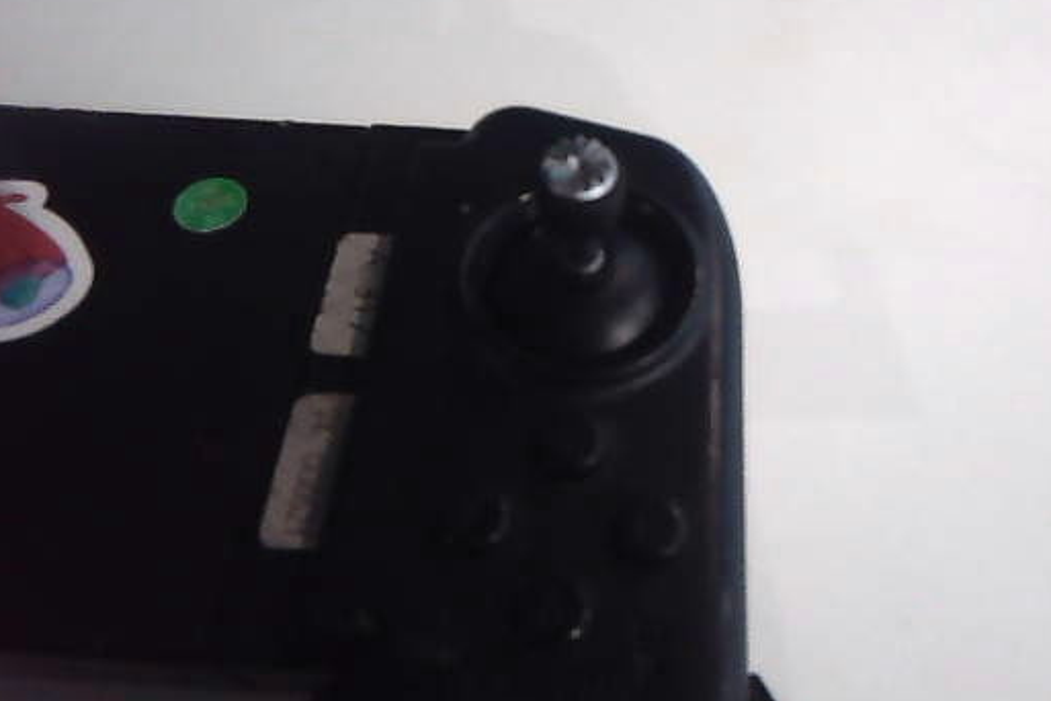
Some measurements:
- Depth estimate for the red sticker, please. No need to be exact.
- The camera is 0.13 m from the red sticker.
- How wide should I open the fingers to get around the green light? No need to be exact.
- roughly 0.01 m
